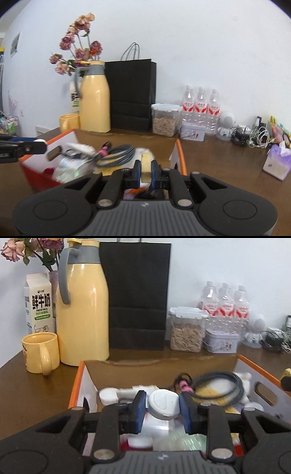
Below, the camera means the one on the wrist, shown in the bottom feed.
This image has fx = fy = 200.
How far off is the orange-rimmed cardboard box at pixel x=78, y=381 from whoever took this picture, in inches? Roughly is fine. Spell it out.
eleven inches
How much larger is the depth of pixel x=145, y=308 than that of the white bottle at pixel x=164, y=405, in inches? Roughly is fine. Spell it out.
eighteen inches
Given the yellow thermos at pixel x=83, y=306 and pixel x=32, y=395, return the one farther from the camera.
the yellow thermos at pixel x=83, y=306
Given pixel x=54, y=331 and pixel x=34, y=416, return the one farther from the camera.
pixel x=54, y=331
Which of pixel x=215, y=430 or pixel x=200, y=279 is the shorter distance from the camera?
pixel x=215, y=430
